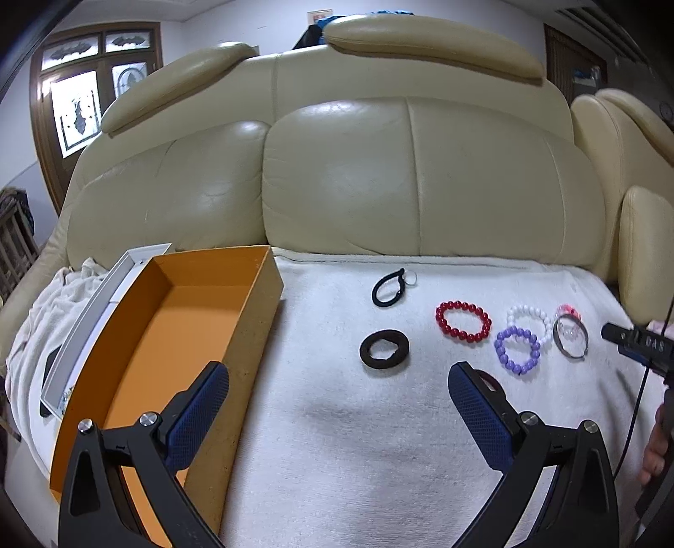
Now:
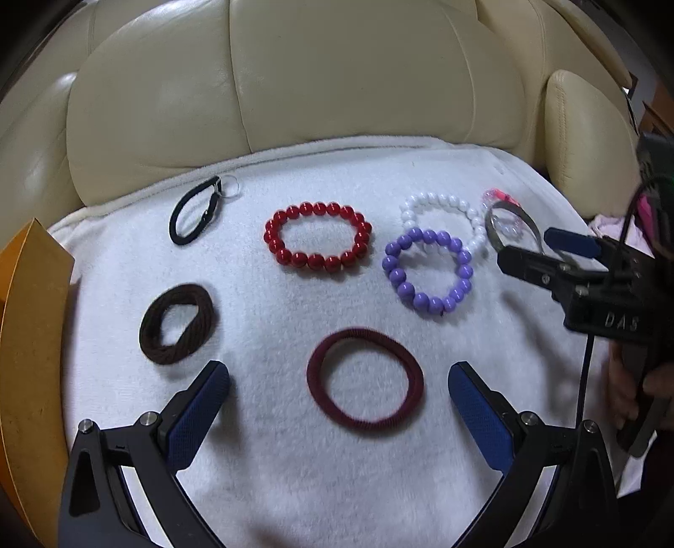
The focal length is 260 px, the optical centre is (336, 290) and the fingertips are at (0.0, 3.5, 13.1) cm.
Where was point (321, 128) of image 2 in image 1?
[465, 248]
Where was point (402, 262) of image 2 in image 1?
[504, 344]
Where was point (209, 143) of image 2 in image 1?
[394, 241]
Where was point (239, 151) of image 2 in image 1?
[412, 252]
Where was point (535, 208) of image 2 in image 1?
[592, 318]
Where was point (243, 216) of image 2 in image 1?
[420, 300]
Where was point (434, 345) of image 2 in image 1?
[512, 388]
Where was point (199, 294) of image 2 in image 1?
[402, 338]
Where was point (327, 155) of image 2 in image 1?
[466, 267]
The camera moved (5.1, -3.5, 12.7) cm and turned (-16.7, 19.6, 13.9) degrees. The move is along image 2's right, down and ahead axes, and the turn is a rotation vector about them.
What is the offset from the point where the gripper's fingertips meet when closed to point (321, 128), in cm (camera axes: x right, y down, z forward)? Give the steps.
Match in image 1: (465, 248)
Lens distortion: too large to triangulate
Depth by eye ~ 21.0 cm
Right of the camera ~ -1.4 cm
Down from the camera ~ -15.2 cm
From the fingertips = (right, down, depth) - fingertips = (-1.4, -15.2, 21.0) - (0.0, 3.5, 13.1) = (-1.4, -18.7, 7.9) cm
Would the fingertips close on that exact spot? no
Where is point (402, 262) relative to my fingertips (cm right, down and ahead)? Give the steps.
Match in image 1: (504, 344)
Lens distortion: too large to triangulate
Depth by eye ~ 15.2 cm
Right of the camera ~ 4.0 cm
Down from the camera ~ -1.7 cm
From the fingertips = (right, down, depth) - fingertips = (4.0, -1.7, 15.2) - (0.0, 3.5, 13.1) = (4.0, -5.2, 2.1) cm
Would the fingertips close on that exact spot? no
